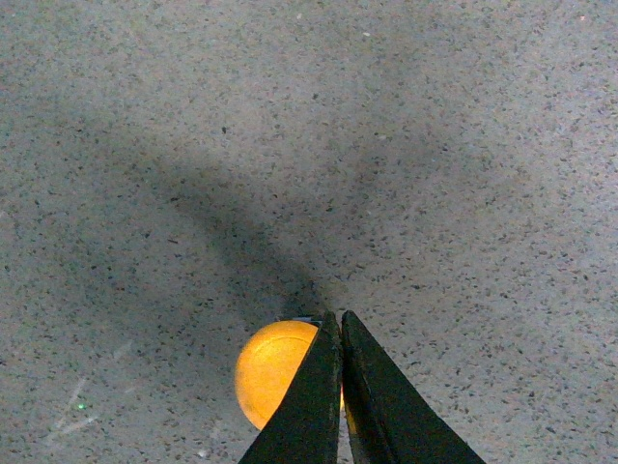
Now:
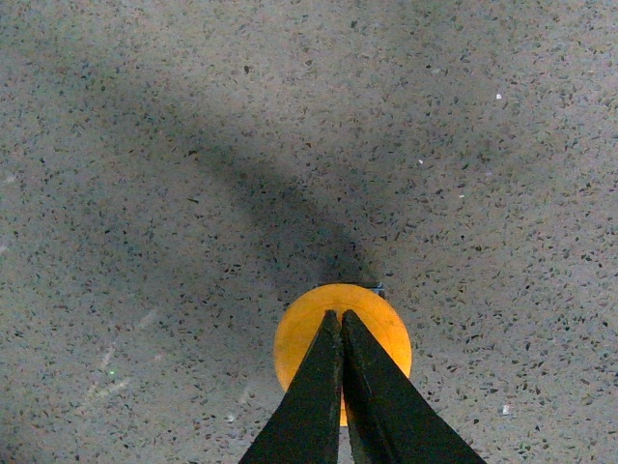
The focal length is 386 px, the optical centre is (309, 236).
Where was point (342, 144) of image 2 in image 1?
[303, 196]
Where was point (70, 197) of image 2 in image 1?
[61, 236]
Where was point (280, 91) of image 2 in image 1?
[252, 149]
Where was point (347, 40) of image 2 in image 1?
[309, 109]
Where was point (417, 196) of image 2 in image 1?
[366, 242]
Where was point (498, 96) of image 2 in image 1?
[433, 159]
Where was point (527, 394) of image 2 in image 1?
[458, 414]
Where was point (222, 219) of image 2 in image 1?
[198, 258]
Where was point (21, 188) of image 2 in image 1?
[15, 227]
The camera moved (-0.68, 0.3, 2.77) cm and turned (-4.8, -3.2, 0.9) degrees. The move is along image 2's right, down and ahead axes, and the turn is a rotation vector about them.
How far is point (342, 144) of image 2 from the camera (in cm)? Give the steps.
Same point in image 1: (303, 196)
Lens distortion: small
Corrected for the turn = (303, 196) rotated by (4.8, 3.2, -0.9) degrees = (324, 163)
Shift in y = 163 - 144 = 19 px
Pixels from centre = 163 - 236 = -73 px
Depth = (focal length * move down - pixels from centre * move ahead) / shift = (386 * 0.3 - (-73) * 2.77) / 19 = (115.8 - (-202.21)) / 19 = 318.01 / 19 = 16.7 cm
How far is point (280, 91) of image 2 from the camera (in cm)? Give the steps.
Same point in image 1: (252, 149)
Lens distortion: small
Corrected for the turn = (252, 149) rotated by (4.8, 3.2, -0.9) degrees = (271, 116)
Shift in y = 116 - 91 = 25 px
Pixels from centre = 116 - 236 = -120 px
Depth = (focal length * move down - pixels from centre * move ahead) / shift = (386 * 0.3 - (-120) * 2.77) / 25 = (115.8 - (-332.4)) / 25 = 448.2 / 25 = 17.9 cm
